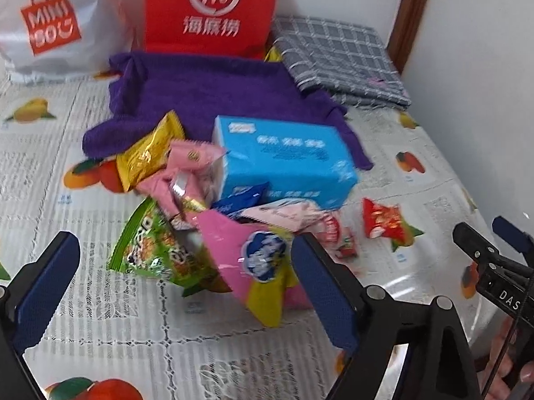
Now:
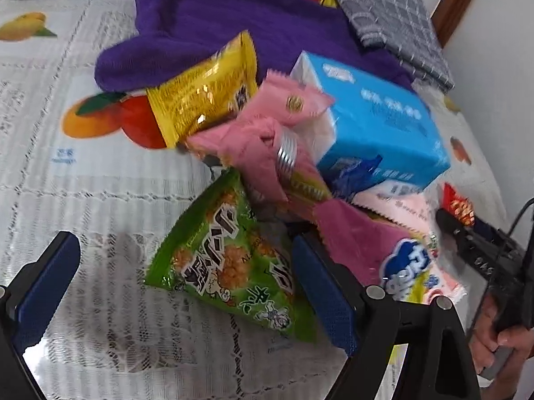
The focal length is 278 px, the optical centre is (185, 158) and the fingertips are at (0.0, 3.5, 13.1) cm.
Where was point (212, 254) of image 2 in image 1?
[138, 244]
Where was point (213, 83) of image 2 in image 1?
[149, 149]
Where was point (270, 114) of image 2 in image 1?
[176, 165]
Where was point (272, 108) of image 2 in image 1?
[178, 161]
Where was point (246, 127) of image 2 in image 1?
[161, 174]
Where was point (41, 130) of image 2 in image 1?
[50, 184]
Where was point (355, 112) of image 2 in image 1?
[247, 153]
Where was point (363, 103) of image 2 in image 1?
[257, 146]
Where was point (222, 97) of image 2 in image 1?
[155, 157]
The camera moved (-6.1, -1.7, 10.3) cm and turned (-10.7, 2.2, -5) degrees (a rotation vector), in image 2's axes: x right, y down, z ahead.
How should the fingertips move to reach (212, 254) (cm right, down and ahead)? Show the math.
Same point in image 1: (138, 244)
Lens distortion: small
Without the rotation = (138, 244) rotated by (10.7, -2.2, 5) degrees = (124, 185)
Parallax in x = 124 - 212 = -88 px
Pixels from centre = 124 - 185 = -61 px
Depth = (focal length * move right - pixels from centre * move ahead) / parallax = (278 * (-6.1) - (-61) * 10.3) / (-88) = (-1695.8 - (-628.3)) / (-88) = -1067.5 / (-88) = 12.1 cm
Right of the camera: about 1.2 cm
Down from the camera: about 4.4 cm
From the fingertips = (right, down, depth) - fingertips = (1.2, 4.4, 12.1) - (0.0, 3.5, 13.1) = (1.2, 0.9, -1.0) cm
Would closing now pinch that exact spot? yes
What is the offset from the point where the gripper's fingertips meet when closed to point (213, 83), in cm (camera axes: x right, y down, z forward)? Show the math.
Same point in image 1: (149, 149)
Lens distortion: small
Without the rotation = (149, 149) rotated by (10.7, -2.2, 5) degrees = (140, 92)
Parallax in x = 140 - 213 = -73 px
Pixels from centre = 140 - 185 = -45 px
Depth = (focal length * move right - pixels from centre * move ahead) / parallax = (278 * (-6.1) - (-45) * 10.3) / (-73) = (-1695.8 - (-463.5)) / (-73) = -1232.3 / (-73) = 16.9 cm
Right of the camera = (x - centre x) * depth / focal length = (213 - 185) * 16.9 / 278 = 1.7 cm
Down from the camera = (y - centre y) * depth / focal length = (83 - 158) * 16.9 / 278 = -4.6 cm
From the fingertips = (right, down, depth) - fingertips = (1.7, -4.6, 16.9) - (0.0, 3.5, 13.1) = (1.7, -8.1, 3.8) cm
Would closing now pinch that exact spot? no
